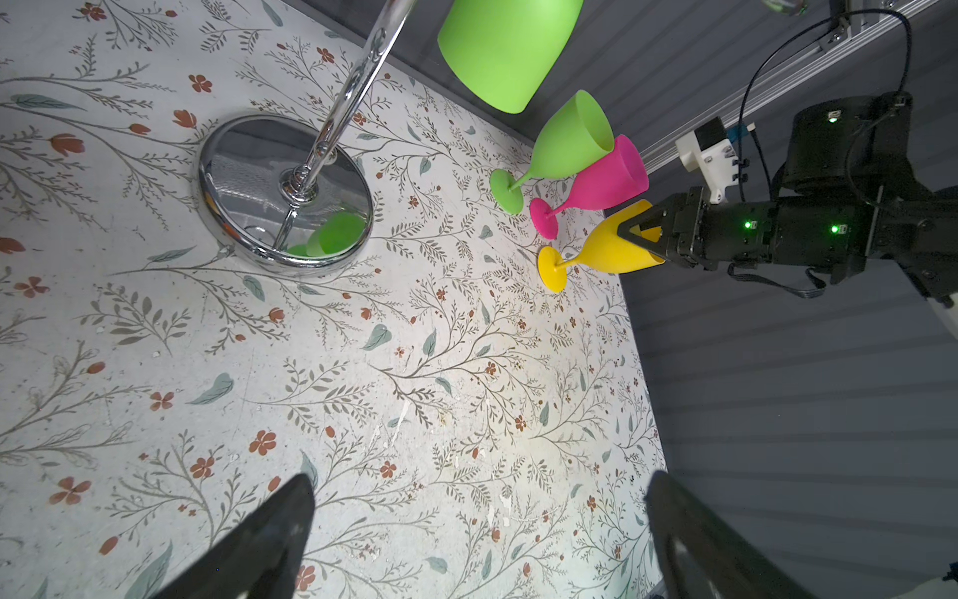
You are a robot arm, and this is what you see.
The sideways direction that takes the gripper away from the green cup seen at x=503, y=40 is left.
Looking at the squat green plastic goblet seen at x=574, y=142, you'd find the gripper off to the left in this shot.
the depth move for the squat green plastic goblet to reach the green cup, relative to the camera, is closer
